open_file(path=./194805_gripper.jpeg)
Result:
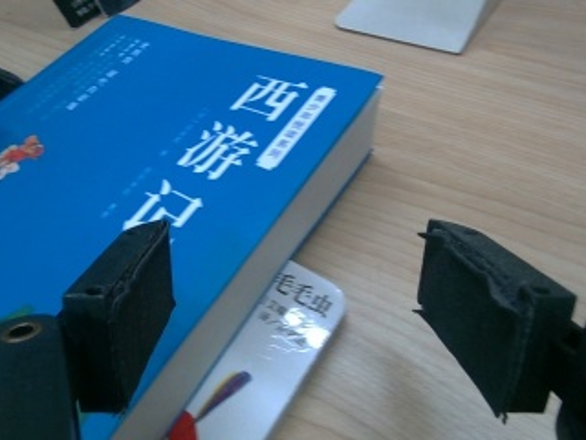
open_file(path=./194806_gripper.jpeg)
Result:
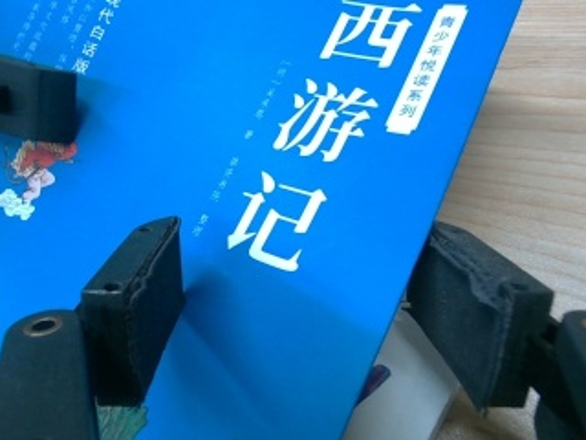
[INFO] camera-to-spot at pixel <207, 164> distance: 115 mm.
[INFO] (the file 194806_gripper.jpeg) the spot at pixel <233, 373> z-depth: 89 mm.
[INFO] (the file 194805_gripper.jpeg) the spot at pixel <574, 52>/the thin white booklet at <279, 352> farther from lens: The spot at pixel <574, 52>.
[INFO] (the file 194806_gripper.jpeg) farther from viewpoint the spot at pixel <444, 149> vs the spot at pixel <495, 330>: The spot at pixel <444, 149>.
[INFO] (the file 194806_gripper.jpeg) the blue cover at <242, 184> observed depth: 102 mm.
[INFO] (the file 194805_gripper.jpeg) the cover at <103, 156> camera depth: 154 mm.
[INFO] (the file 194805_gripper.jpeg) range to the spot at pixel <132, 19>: 216 mm.
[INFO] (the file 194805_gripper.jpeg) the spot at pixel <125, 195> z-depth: 140 mm.
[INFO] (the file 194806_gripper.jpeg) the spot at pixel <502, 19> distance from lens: 94 mm.
